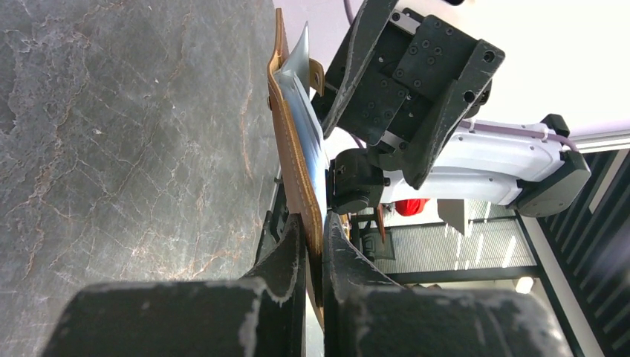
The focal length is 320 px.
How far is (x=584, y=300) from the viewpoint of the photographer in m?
3.413

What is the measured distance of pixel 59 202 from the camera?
16.2cm

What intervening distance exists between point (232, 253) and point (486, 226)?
17.014 feet

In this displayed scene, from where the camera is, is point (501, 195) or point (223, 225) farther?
point (501, 195)

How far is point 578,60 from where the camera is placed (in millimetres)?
630

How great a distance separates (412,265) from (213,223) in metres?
4.384

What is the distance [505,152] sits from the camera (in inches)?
15.38

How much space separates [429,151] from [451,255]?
15.512 ft

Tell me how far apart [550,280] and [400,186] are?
437.6cm

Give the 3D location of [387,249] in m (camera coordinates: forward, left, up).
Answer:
(4.399, -0.920, -0.958)

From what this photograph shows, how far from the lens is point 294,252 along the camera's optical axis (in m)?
0.096

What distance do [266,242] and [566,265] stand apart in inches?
178.22

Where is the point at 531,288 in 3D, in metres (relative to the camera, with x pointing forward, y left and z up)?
(3.984, -2.646, -1.369)

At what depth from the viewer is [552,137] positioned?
0.397 metres

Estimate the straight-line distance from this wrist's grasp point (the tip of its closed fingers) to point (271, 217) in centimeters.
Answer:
29.8

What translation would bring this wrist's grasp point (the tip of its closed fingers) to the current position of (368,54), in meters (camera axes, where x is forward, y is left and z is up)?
(0.056, -0.033, 0.099)

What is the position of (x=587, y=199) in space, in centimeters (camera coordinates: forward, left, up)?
(346.5, -291.2, -22.0)

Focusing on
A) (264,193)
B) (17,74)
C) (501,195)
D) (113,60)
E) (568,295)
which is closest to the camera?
(17,74)

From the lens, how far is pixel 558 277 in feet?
12.240

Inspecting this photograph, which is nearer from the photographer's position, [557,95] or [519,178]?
[519,178]

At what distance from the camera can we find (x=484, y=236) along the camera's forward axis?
15.252 feet

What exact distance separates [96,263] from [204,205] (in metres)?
0.114

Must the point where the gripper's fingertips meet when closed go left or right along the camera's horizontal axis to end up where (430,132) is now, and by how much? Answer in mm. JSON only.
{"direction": "right", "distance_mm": 71}

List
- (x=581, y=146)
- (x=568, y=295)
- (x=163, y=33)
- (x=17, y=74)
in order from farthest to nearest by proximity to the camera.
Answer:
(x=568, y=295), (x=581, y=146), (x=163, y=33), (x=17, y=74)

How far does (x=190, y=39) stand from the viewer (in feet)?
0.966

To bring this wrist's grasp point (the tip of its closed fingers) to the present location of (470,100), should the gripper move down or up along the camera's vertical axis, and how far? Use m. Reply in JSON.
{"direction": "up", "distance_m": 0.071}
